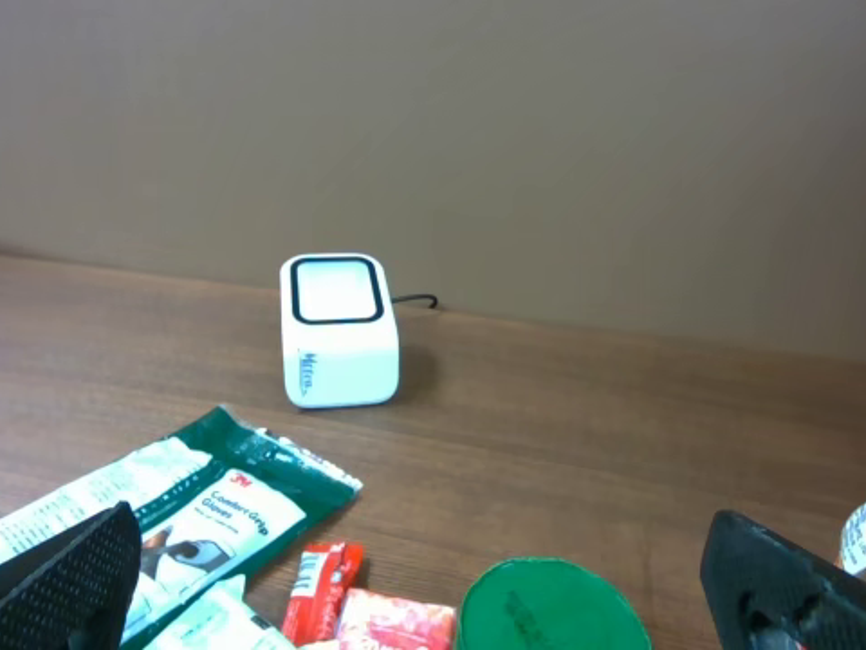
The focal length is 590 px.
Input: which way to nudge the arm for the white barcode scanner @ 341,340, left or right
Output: To grasp the white barcode scanner @ 341,340, the jaws have to slide left.
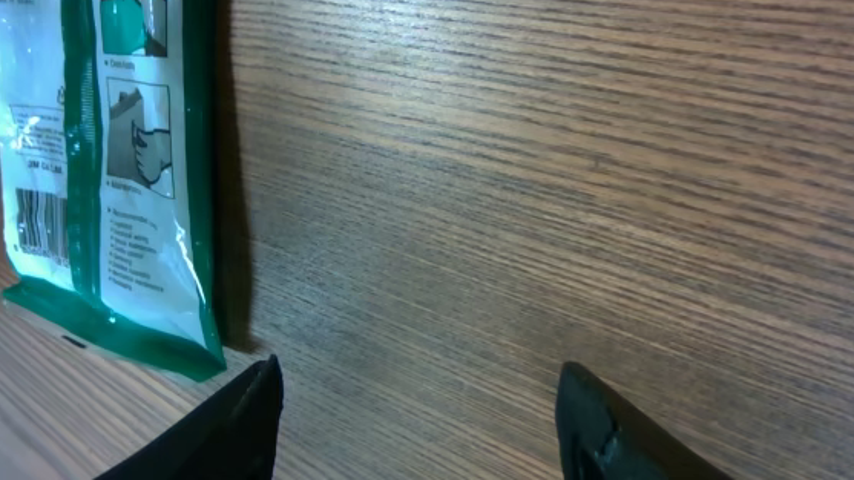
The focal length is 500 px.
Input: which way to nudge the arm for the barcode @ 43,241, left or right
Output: To grasp the barcode @ 43,241, the jaws have to slide left.
